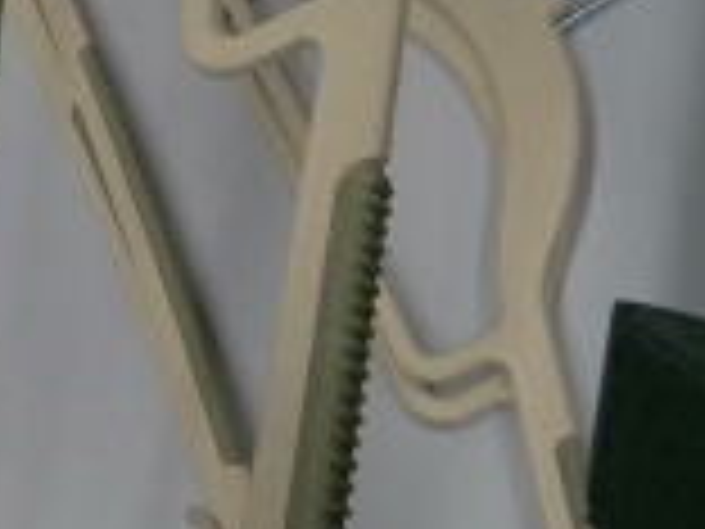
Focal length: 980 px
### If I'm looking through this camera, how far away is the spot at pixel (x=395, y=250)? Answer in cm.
Roughly 26.0 cm.

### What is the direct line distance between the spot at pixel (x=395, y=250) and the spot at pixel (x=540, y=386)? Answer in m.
Roughly 0.052 m.

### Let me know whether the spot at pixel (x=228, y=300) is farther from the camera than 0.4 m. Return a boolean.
false

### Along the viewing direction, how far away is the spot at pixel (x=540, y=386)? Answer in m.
The spot at pixel (x=540, y=386) sits about 0.231 m away.

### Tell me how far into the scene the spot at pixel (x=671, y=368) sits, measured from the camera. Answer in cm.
Close to 9.3 cm.

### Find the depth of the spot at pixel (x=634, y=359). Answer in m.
The spot at pixel (x=634, y=359) sits about 0.099 m away.

